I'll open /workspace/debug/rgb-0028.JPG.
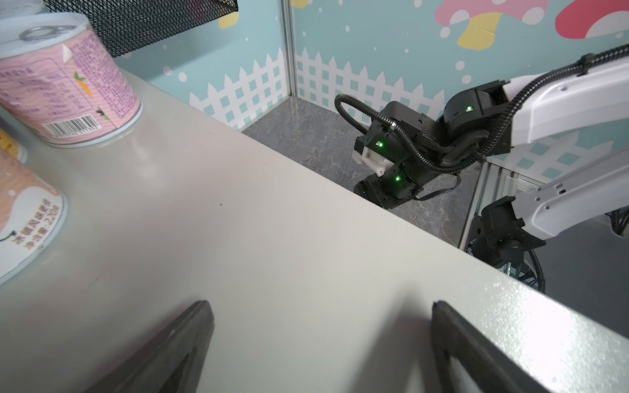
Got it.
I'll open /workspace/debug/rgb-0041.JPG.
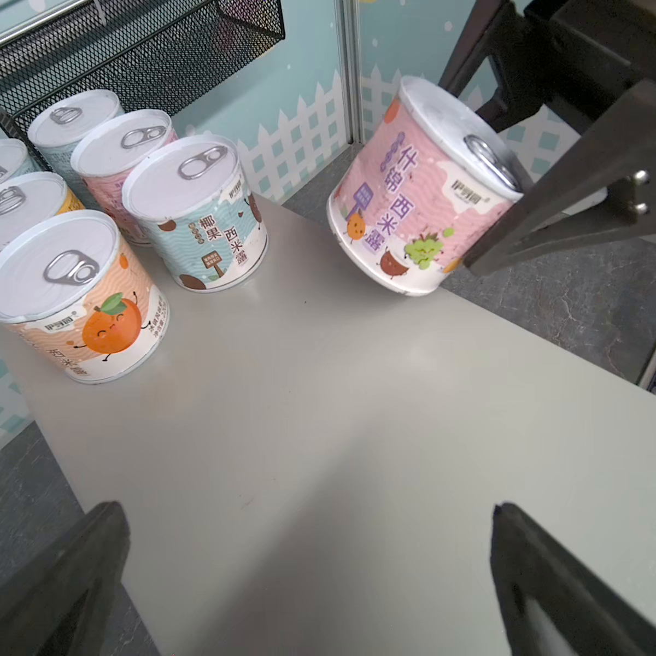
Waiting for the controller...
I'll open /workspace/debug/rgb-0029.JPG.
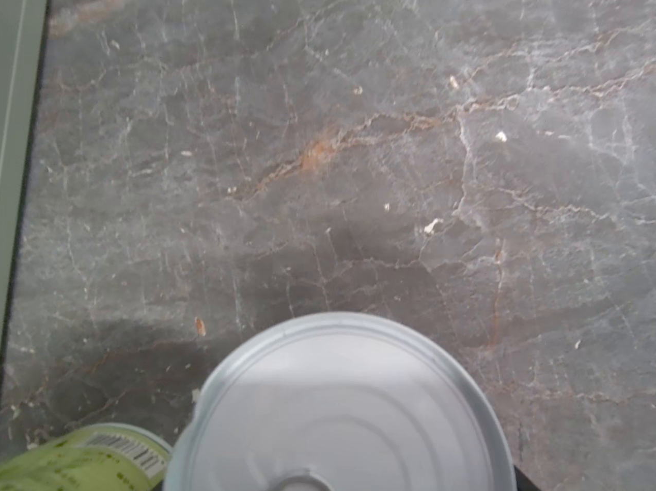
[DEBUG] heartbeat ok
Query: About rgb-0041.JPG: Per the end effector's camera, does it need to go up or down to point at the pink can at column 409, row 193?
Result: Up
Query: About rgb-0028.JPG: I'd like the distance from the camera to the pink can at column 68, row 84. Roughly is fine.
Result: 148 millimetres
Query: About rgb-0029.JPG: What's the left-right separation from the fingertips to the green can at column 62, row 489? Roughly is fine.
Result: Left by 72 millimetres
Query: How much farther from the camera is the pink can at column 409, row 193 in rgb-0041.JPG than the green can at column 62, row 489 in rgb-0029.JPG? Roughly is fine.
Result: 62 millimetres
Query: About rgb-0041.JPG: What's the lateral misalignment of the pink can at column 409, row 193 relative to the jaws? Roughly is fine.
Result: Right by 45 millimetres
